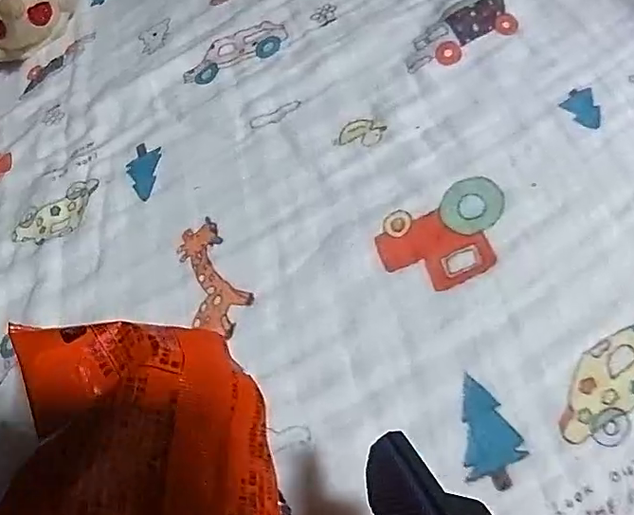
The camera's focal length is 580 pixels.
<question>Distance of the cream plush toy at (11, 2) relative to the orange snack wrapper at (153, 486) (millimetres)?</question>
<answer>303 millimetres</answer>
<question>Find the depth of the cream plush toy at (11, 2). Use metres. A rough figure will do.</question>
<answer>0.29 metres</answer>
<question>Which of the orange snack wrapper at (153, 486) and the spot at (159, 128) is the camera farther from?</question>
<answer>The spot at (159, 128)</answer>
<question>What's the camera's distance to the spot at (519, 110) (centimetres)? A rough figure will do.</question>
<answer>19 centimetres</answer>
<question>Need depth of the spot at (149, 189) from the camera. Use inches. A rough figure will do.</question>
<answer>9 inches</answer>
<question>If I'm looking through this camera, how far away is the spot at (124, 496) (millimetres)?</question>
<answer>122 millimetres</answer>
